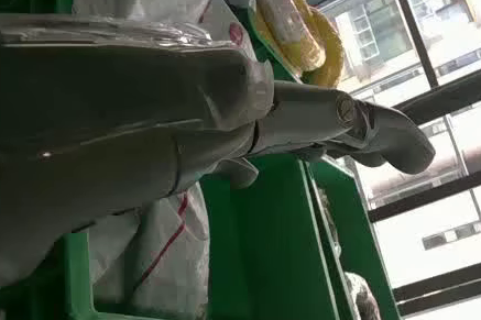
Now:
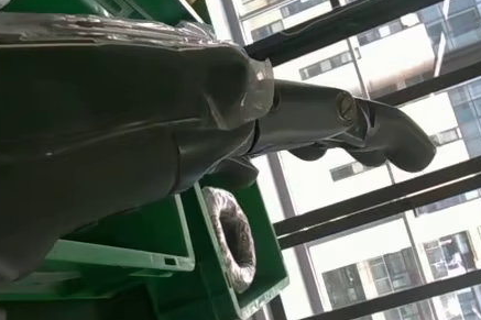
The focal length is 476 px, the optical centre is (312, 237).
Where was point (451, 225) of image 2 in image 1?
out of view
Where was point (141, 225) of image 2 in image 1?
[297, 311]
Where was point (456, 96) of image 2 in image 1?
out of view
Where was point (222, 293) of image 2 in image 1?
out of view
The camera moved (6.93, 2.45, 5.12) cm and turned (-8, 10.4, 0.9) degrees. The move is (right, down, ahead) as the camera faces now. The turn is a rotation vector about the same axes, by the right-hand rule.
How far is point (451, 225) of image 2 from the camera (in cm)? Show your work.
In image 1: out of view, so can't triangulate
Depth by eye ≈ 332.8 cm
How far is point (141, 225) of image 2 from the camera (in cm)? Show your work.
In image 1: (297, 311)
Lens distortion: small
Corrected for the turn = (297, 311) rotated by (8, -10.4, -0.9) degrees = (210, 246)
Shift in x = 210 − 141 = 69 px
Pixels from centre = 210 − 312 = -102 px
Depth = (focal length × move right − pixels from centre × move ahead) ÷ shift = (476 × 6.93 − (-102) × 5.12) ÷ 69 = (3298.68 − (-522.24)) ÷ 69 = 3820.92 ÷ 69 = 55.4 cm
